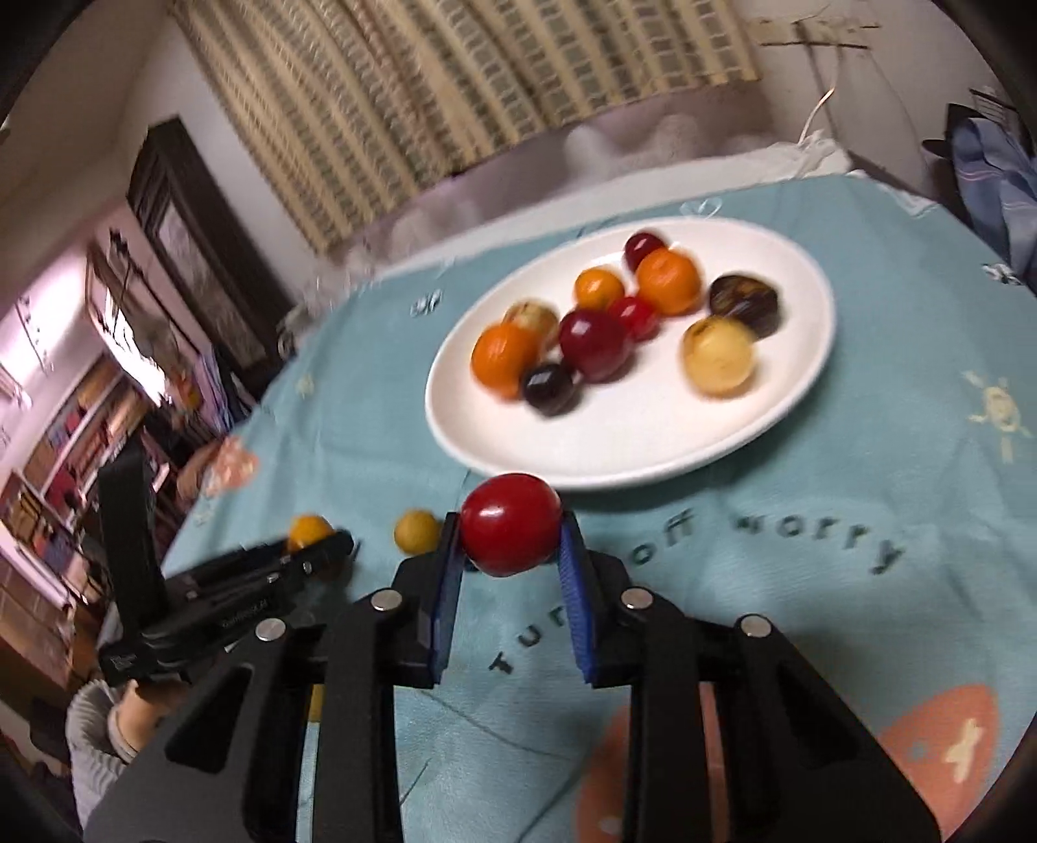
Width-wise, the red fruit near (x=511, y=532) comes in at 3.0cm.
